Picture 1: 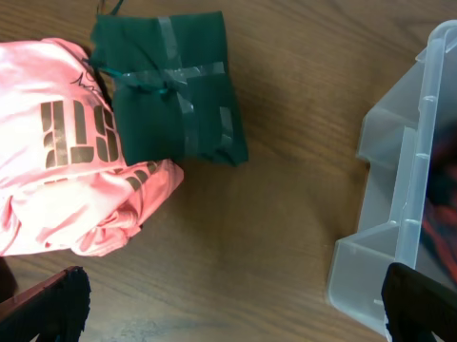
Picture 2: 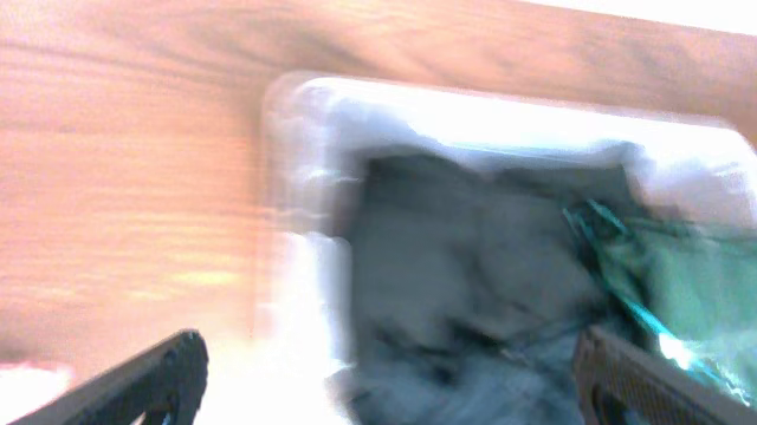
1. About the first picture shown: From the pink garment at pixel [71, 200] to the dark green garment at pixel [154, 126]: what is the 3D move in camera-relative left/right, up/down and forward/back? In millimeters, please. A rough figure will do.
67 to the right, then 66 up, then 16 forward
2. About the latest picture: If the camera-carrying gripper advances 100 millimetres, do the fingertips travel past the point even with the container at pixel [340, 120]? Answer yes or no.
No.
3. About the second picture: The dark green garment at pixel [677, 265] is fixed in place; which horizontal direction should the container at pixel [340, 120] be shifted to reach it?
right
